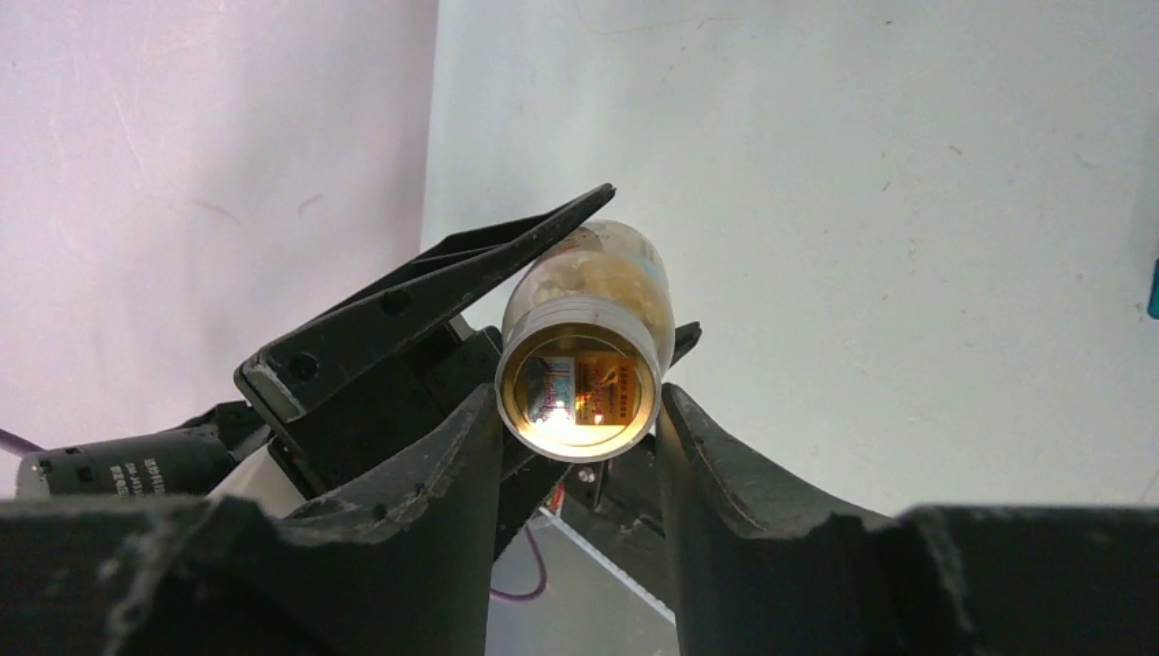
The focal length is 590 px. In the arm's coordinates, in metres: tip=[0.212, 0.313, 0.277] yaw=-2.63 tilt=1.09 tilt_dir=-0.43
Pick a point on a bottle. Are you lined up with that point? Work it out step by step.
Bottle: at (589, 327)
Going straight down, the gripper lands at: (582, 398)
Error right in the picture ≈ 0.012 m
Error up in the picture ≈ 0.019 m
Picture right, in the arm's axes = (cos(yaw), sin(yaw)) = (cos(-2.63), sin(-2.63)) = (-0.872, -0.490)
Picture up, in the arm's axes = (-sin(yaw), cos(yaw)) = (0.490, -0.872)
Move = error right * picture right + error up * picture up = 0.012 * (-0.872, -0.490) + 0.019 * (0.490, -0.872) = (-0.001, -0.022) m
New position = tip + move = (0.212, 0.313) + (-0.001, -0.022) = (0.211, 0.291) m
Length of the move = sqrt((-0.001)^2 + (-0.022)^2) = 0.022 m
Lined up (within 0.02 m)? 0.022 >= 0.02, so no
